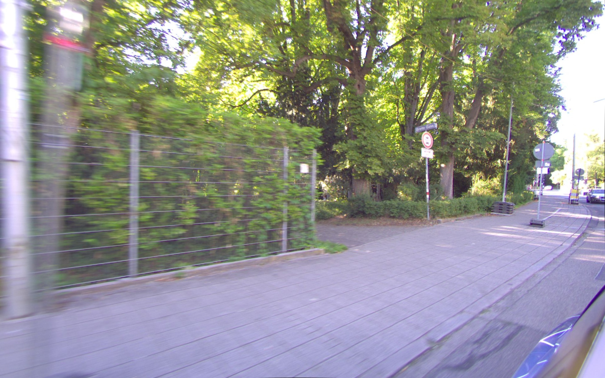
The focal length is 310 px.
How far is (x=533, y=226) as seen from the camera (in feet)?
34.6

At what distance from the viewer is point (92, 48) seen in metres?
1.70

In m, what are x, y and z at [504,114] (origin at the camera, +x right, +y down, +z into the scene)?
(11.38, -3.80, 17.33)

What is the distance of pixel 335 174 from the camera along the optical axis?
53.1 ft

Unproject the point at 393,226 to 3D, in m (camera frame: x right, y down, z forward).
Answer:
(3.24, 1.33, 10.62)

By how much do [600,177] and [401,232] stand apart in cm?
8845

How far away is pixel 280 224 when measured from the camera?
5.80 meters

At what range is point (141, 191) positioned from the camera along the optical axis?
487cm

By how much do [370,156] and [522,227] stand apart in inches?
246

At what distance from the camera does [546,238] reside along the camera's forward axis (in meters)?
8.62

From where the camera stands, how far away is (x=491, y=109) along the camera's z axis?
18.6 m

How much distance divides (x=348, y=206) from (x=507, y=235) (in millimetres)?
6367

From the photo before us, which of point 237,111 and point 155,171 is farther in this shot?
point 237,111

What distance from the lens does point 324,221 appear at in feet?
46.2

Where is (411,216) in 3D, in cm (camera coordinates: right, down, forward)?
(420, 113, 1159)

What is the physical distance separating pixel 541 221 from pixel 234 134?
11.3 meters

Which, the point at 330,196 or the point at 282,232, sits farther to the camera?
the point at 330,196

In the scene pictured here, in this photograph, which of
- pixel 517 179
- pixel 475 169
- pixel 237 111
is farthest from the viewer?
pixel 517 179

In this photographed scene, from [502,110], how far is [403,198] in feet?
23.2

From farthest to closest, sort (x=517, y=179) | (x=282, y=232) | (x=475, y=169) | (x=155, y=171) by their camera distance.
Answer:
(x=517, y=179) → (x=475, y=169) → (x=282, y=232) → (x=155, y=171)

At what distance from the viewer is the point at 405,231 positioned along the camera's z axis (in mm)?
9047

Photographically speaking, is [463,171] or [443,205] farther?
[463,171]

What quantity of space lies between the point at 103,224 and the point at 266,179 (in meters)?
2.83
